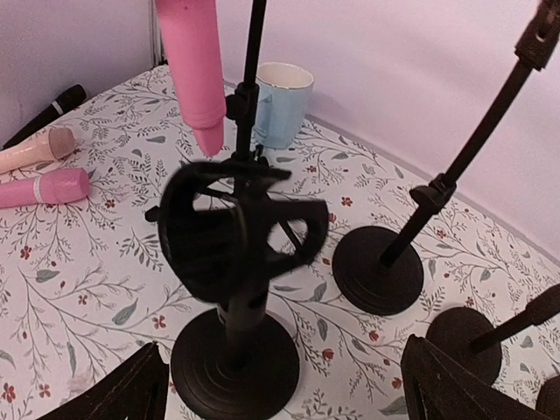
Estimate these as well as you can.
For the tool tip to get to the pink microphone @ (x=187, y=21), move it 4.9 centimetres to the left, 12.0 centimetres up and 9.5 centimetres forward.
Relative to the gripper, the clip stand @ (x=378, y=270) is on the right.
Counting only the direction the gripper points, the clip stand @ (x=378, y=270) is ahead of the jaw tips by 18.2 centimetres.
